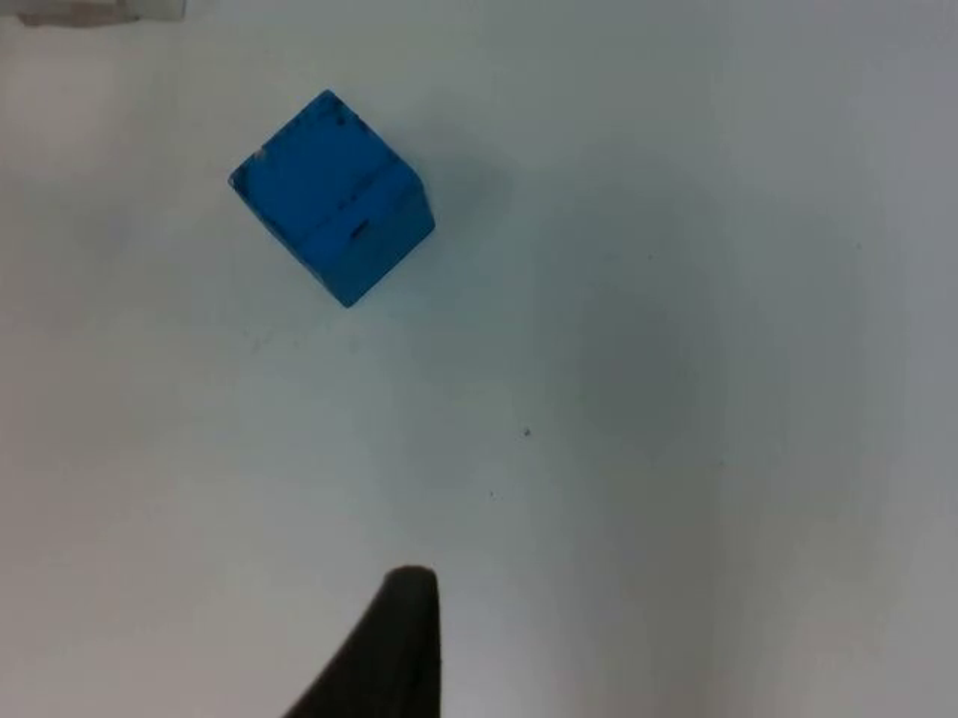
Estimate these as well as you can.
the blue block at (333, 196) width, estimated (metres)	0.065
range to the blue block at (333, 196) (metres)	0.317
